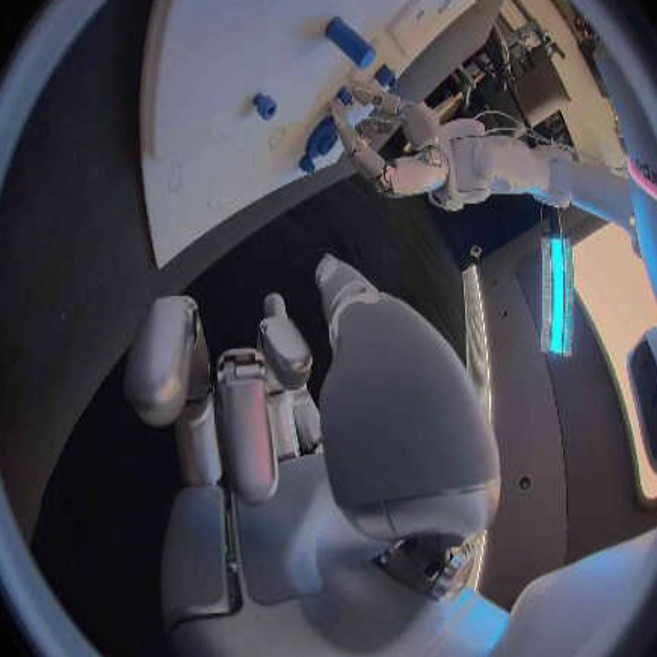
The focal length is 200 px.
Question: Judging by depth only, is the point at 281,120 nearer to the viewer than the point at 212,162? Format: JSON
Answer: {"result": false}

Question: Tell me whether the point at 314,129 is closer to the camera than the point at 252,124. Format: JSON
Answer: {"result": false}

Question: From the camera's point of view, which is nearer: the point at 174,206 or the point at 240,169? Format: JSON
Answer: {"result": "point at 174,206"}

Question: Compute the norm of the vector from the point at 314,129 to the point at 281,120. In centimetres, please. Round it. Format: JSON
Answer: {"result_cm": 8}

